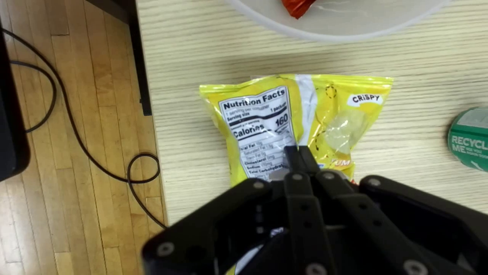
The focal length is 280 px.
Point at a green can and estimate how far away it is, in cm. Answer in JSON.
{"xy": [471, 139], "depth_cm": 23.4}
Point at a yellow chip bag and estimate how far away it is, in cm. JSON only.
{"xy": [259, 110], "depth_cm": 16.5}
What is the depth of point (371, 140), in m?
0.256
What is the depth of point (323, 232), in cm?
8.6
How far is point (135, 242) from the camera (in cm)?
103.7
